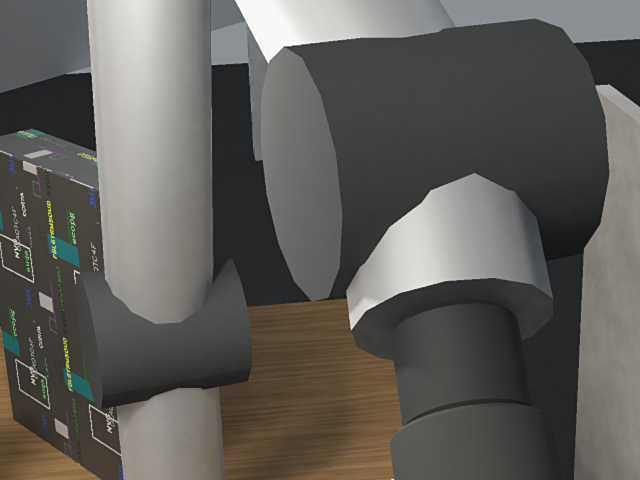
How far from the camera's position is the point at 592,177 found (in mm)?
464

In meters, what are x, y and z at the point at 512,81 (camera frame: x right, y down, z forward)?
(0.069, -0.057, 0.459)

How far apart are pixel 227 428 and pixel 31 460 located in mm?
173

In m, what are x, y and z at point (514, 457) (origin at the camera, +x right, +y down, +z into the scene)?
(0.062, 0.070, 0.410)

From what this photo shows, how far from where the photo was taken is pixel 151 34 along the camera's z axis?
29.14 inches

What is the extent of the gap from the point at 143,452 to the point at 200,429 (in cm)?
4.3

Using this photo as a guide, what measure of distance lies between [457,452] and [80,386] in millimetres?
690

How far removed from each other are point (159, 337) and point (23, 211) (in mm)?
254

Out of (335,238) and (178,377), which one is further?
(178,377)

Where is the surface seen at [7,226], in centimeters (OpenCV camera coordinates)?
(-26.3, -1.1, 107.7)

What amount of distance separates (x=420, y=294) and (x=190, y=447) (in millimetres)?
495

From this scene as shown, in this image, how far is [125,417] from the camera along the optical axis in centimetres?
89.8

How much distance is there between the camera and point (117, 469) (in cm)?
104.6

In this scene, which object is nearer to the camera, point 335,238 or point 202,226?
point 335,238

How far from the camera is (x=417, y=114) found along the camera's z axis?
0.445 meters

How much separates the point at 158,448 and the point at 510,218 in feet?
1.651

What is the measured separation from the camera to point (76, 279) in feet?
2.938

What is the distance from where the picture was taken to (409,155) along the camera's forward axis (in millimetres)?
441

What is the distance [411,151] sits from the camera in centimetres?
44.1

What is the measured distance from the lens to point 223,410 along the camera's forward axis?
3.869 feet

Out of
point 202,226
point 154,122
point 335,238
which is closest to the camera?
point 335,238

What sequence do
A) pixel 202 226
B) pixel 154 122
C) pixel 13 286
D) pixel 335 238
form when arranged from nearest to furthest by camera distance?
pixel 335 238
pixel 154 122
pixel 202 226
pixel 13 286
